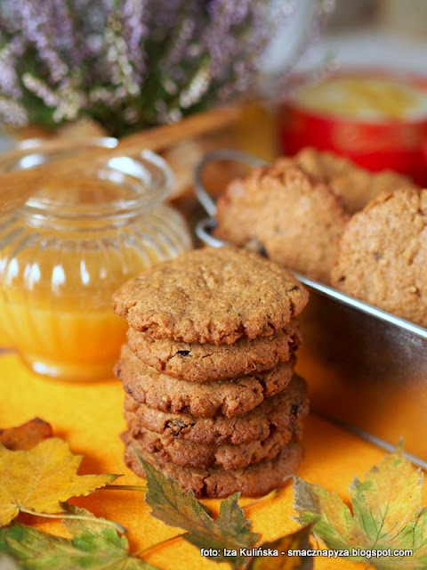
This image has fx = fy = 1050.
Edge to edge, how wide is the stack of cookies?
6.3 cm
Is the tray handle at pixel 214,158's width bigger than 2.6 cm?
Yes
How long is the stack of cookies from one end to the other?
8.9 cm
What's the overall length of the oatmeal cookie at pixel 212,297?
7.0 cm
